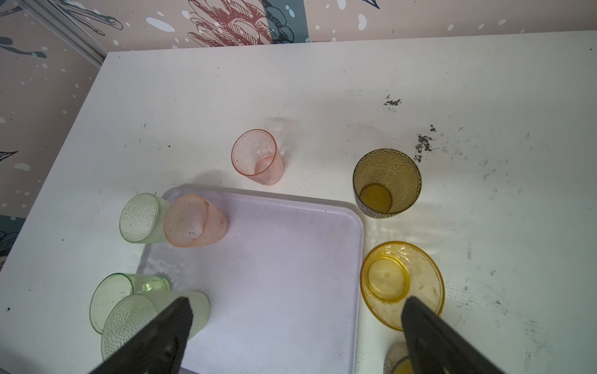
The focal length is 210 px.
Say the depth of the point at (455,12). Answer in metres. 0.380 meters
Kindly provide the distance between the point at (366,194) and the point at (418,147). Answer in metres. 0.115 meters
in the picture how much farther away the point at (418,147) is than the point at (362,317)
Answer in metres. 0.053 meters
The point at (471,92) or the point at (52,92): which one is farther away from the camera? The point at (52,92)
